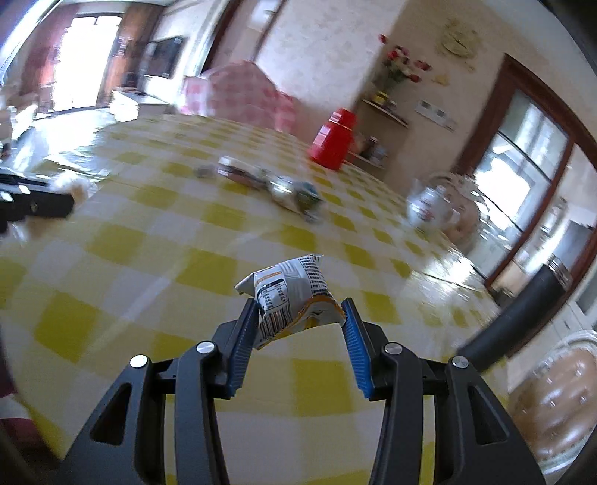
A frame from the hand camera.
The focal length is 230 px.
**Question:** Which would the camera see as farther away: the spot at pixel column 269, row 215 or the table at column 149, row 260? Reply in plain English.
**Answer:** Checking the spot at pixel column 269, row 215 against the table at column 149, row 260, the farther from the camera turns out to be the spot at pixel column 269, row 215.

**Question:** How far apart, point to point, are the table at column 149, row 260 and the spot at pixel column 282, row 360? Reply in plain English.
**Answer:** The actual distance between the table at column 149, row 260 and the spot at pixel column 282, row 360 is close to 15.9 cm.

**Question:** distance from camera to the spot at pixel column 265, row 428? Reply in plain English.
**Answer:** Looking through the camera, the spot at pixel column 265, row 428 is about 12.4 cm away.

